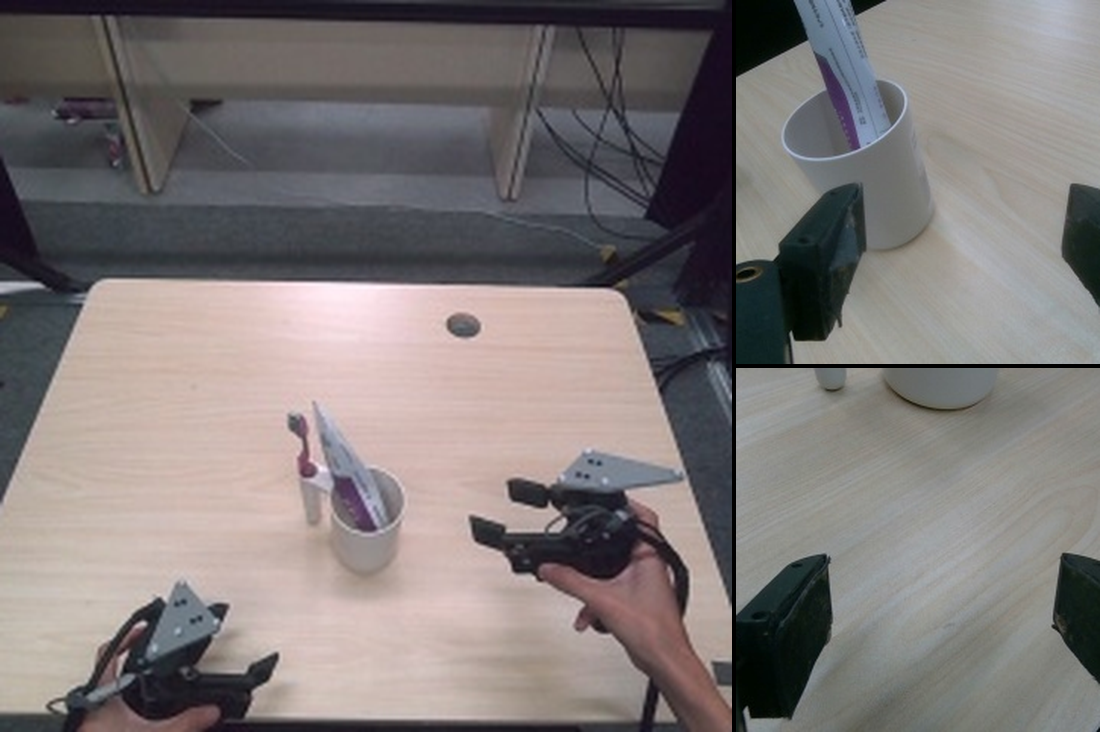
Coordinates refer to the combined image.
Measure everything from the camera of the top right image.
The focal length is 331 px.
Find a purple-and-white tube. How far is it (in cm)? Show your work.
Location: (844, 61)
Opposite edges: (823, 75), (867, 58)
Apparent size = √((867 - 823)² + (75 - 58)²) = 47 px
Physical size ≈ 2.8 cm
Depth = focal length × physical size / apparent size = 331 × 2.8 / 47 = 19.7 cm
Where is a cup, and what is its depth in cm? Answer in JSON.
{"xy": [867, 165], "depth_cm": 17.3}
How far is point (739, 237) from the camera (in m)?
0.276
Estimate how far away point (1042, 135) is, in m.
0.287
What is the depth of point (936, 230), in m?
0.243
